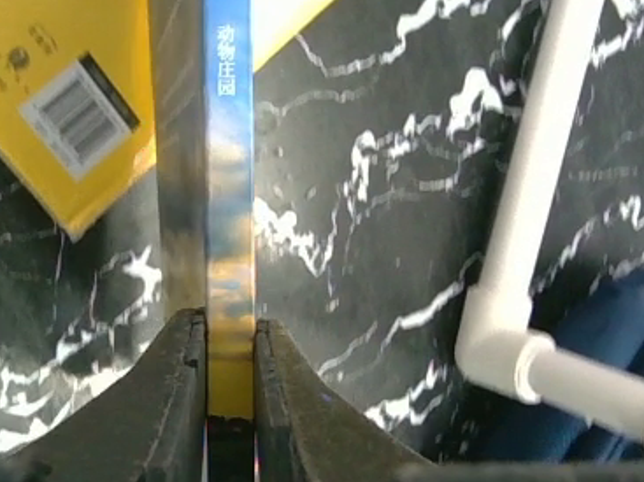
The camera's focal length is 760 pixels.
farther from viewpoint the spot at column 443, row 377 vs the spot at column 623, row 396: the spot at column 443, row 377
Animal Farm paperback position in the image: column 227, row 76
